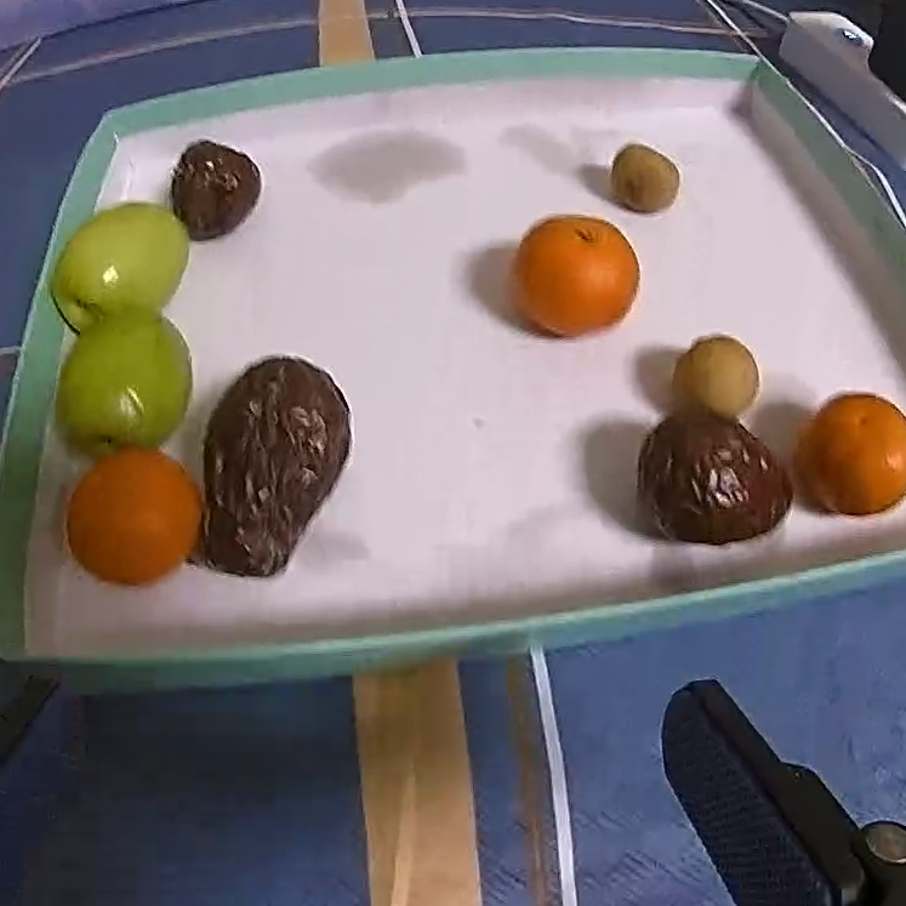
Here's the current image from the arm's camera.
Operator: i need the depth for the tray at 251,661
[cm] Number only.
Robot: 15
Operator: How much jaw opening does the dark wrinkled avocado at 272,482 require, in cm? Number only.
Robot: 3
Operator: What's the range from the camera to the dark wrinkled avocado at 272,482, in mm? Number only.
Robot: 176
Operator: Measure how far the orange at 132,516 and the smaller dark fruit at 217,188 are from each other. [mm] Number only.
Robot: 126
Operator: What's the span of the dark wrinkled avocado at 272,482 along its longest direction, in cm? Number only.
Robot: 6
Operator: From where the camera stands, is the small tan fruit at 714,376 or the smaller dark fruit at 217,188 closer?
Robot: small tan fruit
